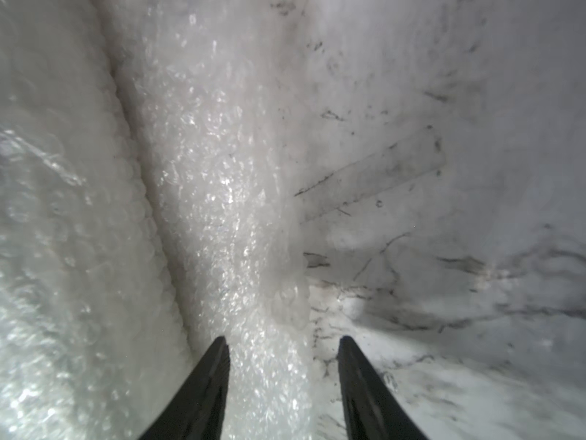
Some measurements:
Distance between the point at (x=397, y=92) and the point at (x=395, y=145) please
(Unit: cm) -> roughly 1.5 cm
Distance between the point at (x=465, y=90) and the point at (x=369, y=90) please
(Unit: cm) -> roughly 2.6 cm
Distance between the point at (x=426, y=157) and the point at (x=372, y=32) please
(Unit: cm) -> roughly 3.9 cm
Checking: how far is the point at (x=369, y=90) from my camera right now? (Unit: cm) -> The point at (x=369, y=90) sits about 7.9 cm away.
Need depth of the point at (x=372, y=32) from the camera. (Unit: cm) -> Estimated at 7.4 cm.
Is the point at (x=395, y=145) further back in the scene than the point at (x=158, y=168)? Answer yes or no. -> no
